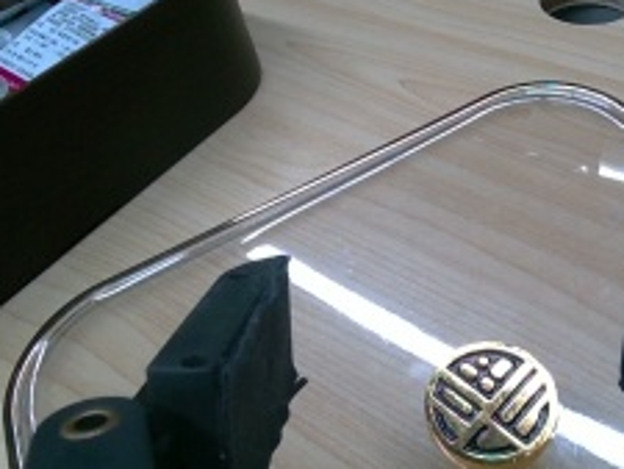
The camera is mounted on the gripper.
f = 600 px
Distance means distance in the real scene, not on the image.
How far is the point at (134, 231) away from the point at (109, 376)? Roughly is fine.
3 inches
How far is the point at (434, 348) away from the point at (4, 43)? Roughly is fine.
9 inches
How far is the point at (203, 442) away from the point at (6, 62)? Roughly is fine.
10 inches
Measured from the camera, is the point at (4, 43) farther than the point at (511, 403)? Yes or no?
yes
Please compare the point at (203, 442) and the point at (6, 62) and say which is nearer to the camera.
the point at (203, 442)
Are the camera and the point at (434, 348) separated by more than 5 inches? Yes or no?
yes
